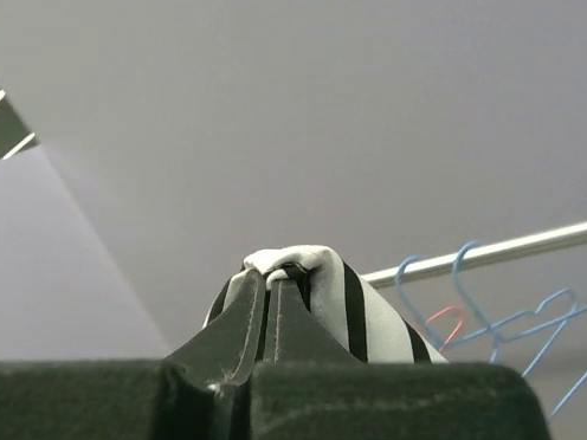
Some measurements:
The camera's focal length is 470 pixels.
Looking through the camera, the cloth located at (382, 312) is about 0.158 m away.
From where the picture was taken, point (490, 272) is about 0.637 m away.
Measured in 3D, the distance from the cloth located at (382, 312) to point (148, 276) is 0.875 m.
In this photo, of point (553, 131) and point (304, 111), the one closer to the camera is point (553, 131).
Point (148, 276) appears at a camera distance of 0.964 m.
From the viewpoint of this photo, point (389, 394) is 0.033 m away.
